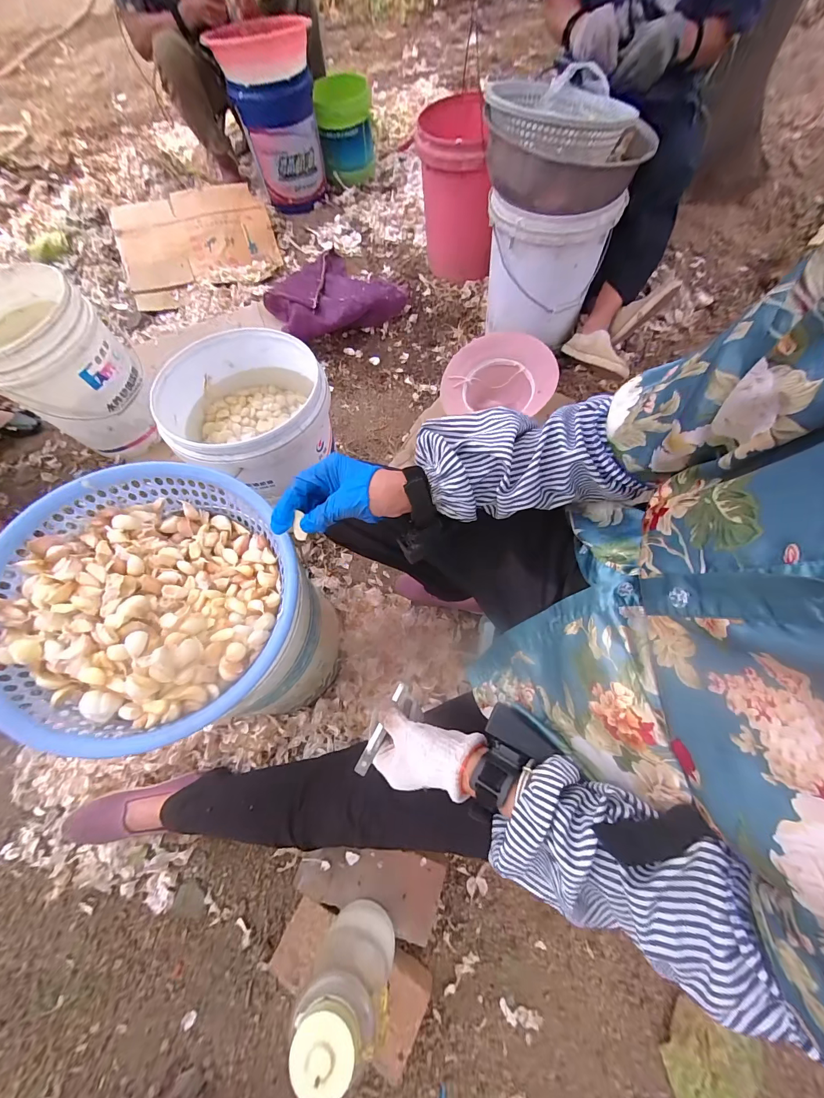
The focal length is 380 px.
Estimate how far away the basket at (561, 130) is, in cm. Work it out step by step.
Endpoints: (487, 140), (658, 140)
Physical span ≈ 38.0 cm
Apparent span = 658 − 487 = 171 px
Depth = focal length × physical span / apparent span = 380 × 38.0 / 171 = 84.4 cm
